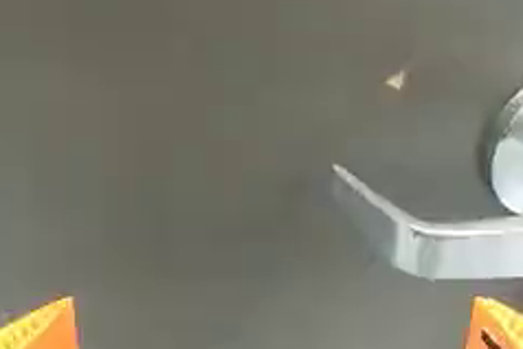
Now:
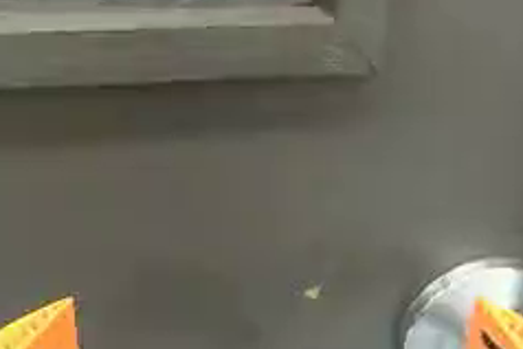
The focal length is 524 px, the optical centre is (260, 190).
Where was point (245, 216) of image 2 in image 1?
out of view
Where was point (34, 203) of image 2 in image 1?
out of view
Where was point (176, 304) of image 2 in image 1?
[237, 86]
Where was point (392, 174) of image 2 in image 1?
out of view
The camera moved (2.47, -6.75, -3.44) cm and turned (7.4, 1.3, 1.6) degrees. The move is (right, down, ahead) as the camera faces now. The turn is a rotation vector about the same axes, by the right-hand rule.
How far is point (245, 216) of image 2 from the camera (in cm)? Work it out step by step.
Same point in image 1: out of view, so can't triangulate
Depth ≈ 23.0 cm
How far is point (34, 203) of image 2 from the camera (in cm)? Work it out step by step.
Same point in image 1: out of view, so can't triangulate
Depth ≈ 21.3 cm
